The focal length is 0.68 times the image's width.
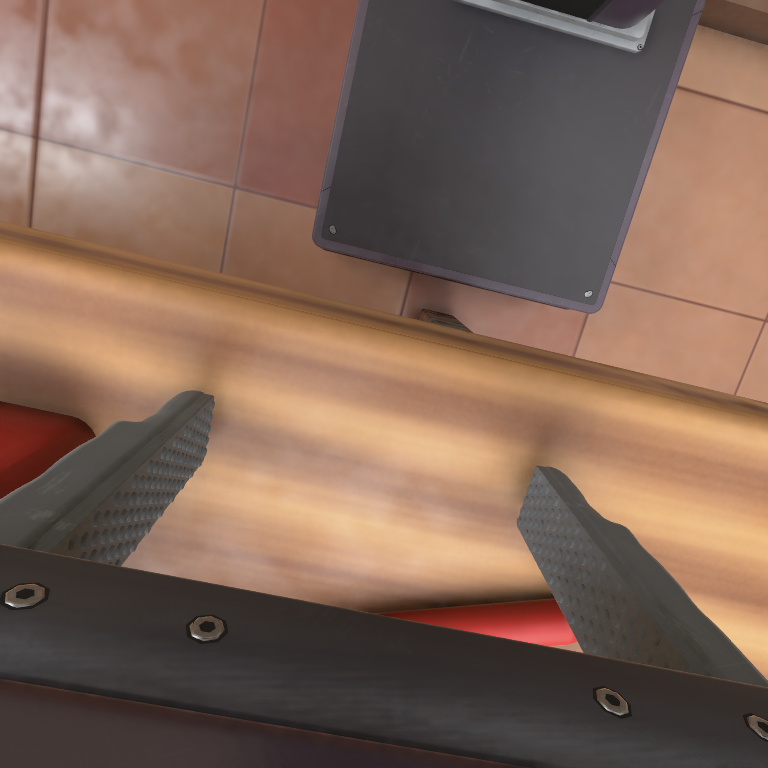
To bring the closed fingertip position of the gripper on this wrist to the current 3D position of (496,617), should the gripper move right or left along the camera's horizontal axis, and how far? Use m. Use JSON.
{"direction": "right", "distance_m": 0.046}

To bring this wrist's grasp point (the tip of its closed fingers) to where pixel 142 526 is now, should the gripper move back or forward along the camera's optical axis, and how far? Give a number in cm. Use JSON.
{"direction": "back", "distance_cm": 5.5}

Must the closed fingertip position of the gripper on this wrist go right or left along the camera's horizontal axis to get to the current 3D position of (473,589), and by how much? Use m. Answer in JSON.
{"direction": "right", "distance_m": 0.039}

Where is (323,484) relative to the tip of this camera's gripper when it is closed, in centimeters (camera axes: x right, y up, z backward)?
(-1.8, -1.0, -1.2)

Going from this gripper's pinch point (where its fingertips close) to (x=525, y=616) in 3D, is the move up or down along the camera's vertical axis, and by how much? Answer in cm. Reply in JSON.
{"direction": "down", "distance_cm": 5.9}

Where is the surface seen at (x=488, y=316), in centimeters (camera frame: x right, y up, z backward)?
(18.5, 12.0, -94.6)

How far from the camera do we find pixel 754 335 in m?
0.967

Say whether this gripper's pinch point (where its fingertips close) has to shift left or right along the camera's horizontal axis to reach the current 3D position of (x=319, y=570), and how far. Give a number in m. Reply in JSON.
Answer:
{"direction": "left", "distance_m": 0.020}

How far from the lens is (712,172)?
895 millimetres

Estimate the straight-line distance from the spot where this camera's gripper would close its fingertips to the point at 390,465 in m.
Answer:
0.013

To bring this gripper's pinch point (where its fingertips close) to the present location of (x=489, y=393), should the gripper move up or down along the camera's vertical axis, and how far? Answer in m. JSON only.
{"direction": "up", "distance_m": 0.024}

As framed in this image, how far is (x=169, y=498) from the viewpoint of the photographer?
14.6 centimetres

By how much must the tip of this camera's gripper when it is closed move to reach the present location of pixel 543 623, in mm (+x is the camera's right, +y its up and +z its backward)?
(63, -61, -13)

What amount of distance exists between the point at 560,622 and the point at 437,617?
4.5 cm

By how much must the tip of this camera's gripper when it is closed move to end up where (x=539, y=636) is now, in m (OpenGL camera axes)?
(0.061, -0.066, -0.012)

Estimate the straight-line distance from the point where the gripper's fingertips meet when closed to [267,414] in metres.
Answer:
0.041

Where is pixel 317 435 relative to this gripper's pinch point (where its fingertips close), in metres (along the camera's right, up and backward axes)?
(-0.019, 0.009, -0.007)

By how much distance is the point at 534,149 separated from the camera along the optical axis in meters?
0.653
